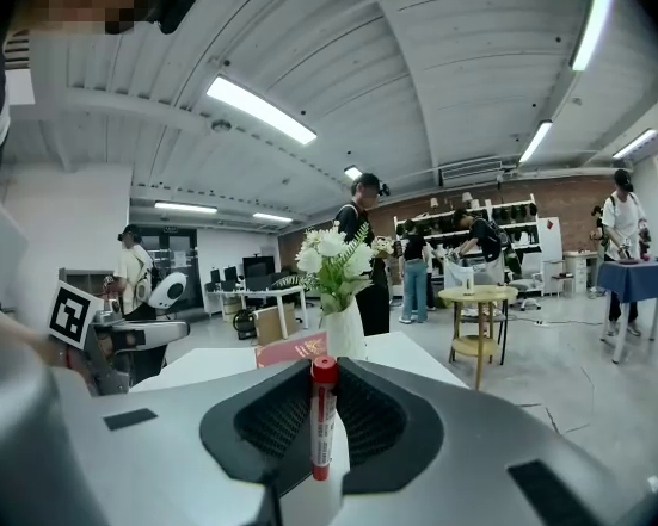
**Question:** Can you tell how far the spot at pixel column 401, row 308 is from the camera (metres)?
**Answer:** 3.581 metres

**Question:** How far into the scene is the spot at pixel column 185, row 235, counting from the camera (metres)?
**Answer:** 4.260 metres

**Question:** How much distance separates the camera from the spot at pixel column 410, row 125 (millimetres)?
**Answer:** 2144 millimetres

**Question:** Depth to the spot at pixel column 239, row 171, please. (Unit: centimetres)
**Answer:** 277.0 centimetres

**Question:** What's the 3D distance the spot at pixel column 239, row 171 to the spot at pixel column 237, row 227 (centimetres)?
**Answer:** 245.0 centimetres

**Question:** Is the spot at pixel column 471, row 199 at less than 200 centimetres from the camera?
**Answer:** no

